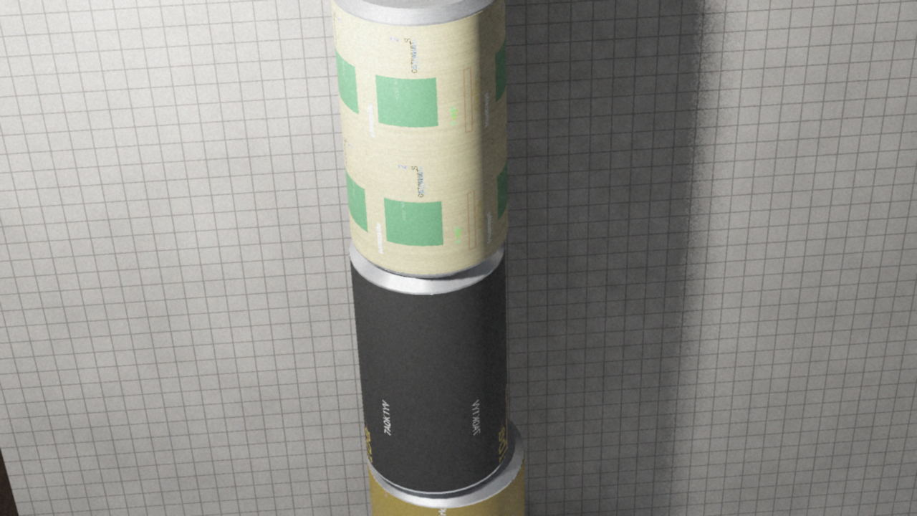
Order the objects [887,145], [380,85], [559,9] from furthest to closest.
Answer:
1. [887,145]
2. [559,9]
3. [380,85]

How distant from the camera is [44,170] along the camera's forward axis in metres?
0.72

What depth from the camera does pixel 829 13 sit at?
70.2 cm

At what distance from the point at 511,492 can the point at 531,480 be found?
12.4 cm

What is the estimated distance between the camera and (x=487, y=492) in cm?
72.3

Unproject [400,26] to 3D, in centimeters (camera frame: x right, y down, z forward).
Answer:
(-2.1, -8.4, 57.5)

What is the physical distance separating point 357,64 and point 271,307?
0.696ft

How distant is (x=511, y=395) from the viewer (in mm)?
821

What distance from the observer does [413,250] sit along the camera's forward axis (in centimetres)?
63.4

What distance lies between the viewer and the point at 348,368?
2.631 feet

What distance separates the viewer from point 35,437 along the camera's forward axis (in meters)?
0.81

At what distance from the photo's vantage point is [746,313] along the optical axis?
80.0 centimetres

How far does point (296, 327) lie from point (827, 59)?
0.931ft

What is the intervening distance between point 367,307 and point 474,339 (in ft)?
0.15

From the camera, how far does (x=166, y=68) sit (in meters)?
0.69

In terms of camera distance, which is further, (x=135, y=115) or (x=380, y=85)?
(x=135, y=115)

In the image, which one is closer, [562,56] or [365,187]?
[365,187]

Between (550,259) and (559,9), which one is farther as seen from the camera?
(550,259)

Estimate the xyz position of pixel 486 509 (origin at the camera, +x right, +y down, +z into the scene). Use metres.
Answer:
(0.013, 0.115, 0.726)

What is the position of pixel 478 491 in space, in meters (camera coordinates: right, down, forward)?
(0.009, 0.106, 0.721)

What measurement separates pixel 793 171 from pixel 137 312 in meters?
0.32

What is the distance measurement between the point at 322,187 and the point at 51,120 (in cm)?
12.5

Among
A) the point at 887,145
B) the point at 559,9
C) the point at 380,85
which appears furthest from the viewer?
the point at 887,145
